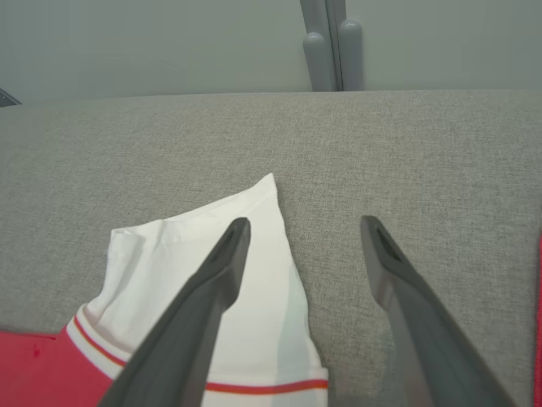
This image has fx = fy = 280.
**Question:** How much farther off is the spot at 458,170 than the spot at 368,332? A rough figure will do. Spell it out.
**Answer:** Three centimetres.

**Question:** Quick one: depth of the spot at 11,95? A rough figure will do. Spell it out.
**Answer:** Eighty-four centimetres.

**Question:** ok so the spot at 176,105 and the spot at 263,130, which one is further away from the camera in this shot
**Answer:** The spot at 176,105.

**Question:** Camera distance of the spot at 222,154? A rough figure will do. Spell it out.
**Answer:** Twenty-two centimetres.

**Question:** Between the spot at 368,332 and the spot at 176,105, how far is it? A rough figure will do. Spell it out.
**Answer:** Twenty-six centimetres.

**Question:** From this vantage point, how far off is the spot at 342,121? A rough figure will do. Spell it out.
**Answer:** Twenty-one centimetres.

